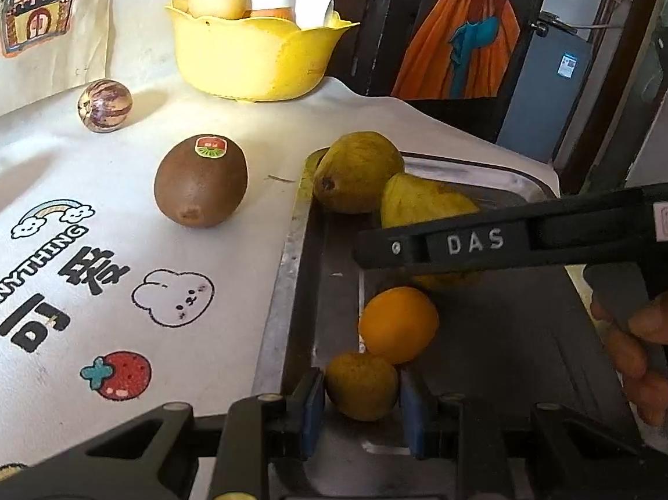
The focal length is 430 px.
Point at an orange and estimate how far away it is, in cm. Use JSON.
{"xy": [397, 327], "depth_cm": 17.8}
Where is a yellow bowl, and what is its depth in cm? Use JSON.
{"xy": [255, 57], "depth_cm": 36.4}
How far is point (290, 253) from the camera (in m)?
0.224
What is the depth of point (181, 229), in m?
0.236
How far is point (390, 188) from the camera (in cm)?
22.2
